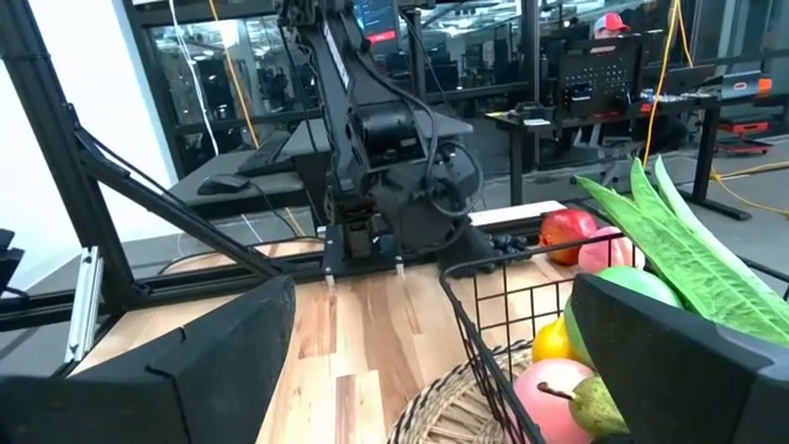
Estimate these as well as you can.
The basket @ x=544, y=296, relative to the gripper: left side or right side?
Answer:
right
Does the round green fruit @ x=636, y=279 appear on the right-hand side relative to the gripper?
Answer:
Yes.
How far forward along the tool axis does the basket @ x=544, y=296 sit relative to the gripper's fingertips? [inches] Leave out the unit.
Answer:
13.1
How much farther forward along the tool axis is the round green fruit @ x=636, y=279 than the fingertips? [inches] Leave out the unit.
Answer:
5.5
